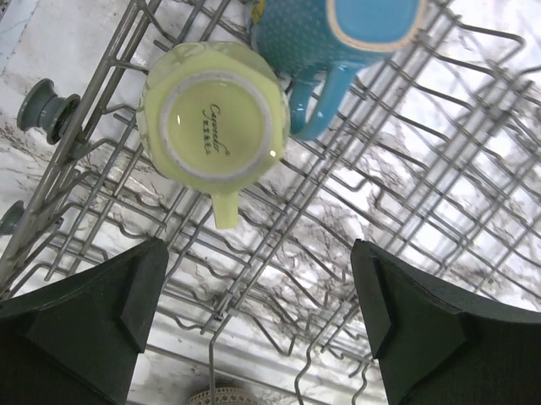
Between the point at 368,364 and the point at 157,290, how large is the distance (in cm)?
33.9

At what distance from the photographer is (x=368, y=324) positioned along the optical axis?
0.425ft

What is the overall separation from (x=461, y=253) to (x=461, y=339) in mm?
345

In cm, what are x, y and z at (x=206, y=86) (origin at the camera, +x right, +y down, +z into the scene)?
(-2.7, -4.9, 13.5)

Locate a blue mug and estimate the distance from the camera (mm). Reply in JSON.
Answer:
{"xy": [338, 34], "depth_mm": 145}

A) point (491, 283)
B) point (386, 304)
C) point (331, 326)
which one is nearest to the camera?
point (386, 304)

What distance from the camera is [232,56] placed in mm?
139

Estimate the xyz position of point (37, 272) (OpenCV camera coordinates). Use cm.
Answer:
(-19.5, 5.5, 27.0)

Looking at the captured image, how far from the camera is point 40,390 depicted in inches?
2.86

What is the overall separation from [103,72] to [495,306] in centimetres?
17.5

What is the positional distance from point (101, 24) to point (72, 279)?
0.20m

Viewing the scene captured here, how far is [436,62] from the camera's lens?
28.1 centimetres

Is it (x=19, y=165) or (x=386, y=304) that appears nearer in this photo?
(x=386, y=304)

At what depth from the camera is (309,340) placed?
0.36 metres

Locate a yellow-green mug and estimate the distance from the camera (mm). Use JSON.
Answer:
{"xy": [213, 124], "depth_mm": 140}

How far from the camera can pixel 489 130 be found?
1.028 feet

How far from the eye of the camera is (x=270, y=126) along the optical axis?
0.477 ft

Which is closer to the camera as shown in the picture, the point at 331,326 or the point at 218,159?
the point at 218,159

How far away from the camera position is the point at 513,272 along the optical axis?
1.312 ft
